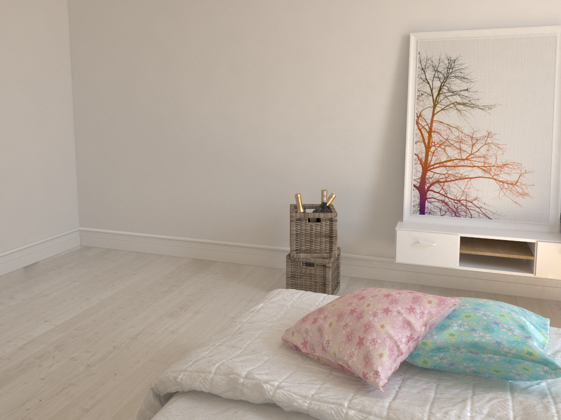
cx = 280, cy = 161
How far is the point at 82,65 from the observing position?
385cm

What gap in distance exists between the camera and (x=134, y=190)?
382 centimetres

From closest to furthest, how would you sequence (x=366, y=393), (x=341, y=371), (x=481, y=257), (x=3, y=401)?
1. (x=366, y=393)
2. (x=341, y=371)
3. (x=3, y=401)
4. (x=481, y=257)

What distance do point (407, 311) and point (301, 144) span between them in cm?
217

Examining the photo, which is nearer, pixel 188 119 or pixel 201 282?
pixel 201 282

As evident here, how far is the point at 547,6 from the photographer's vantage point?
9.00 ft

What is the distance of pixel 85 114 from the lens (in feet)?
12.8

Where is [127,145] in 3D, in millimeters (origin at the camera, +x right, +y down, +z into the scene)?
(-1196, -123, 3791)

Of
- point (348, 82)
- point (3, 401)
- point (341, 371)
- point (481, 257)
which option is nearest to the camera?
point (341, 371)

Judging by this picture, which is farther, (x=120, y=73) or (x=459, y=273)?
(x=120, y=73)

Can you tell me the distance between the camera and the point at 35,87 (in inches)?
140

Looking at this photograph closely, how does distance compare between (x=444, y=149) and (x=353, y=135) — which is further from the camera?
(x=353, y=135)

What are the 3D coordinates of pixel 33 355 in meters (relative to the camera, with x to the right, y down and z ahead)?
(-1.16, 0.91, 2.27)

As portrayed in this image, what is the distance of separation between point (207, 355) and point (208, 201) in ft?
7.86

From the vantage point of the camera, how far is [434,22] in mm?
2950

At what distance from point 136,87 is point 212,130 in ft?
2.36

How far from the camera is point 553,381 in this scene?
118 cm

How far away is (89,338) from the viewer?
7.97ft

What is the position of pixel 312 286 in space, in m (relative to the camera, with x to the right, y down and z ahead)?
(0.19, 0.74, 2.88)

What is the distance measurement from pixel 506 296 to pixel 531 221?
0.52 meters

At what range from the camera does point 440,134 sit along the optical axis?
292 cm

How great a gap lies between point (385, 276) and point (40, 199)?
259cm

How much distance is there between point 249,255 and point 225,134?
0.90 meters
